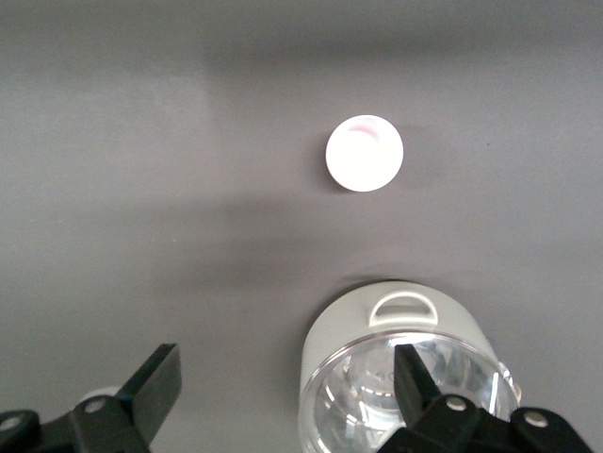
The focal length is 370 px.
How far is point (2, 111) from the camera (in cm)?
46.5
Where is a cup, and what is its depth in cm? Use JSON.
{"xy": [364, 152], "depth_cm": 45.0}
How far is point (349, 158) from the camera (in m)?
0.450
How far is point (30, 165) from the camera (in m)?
0.482
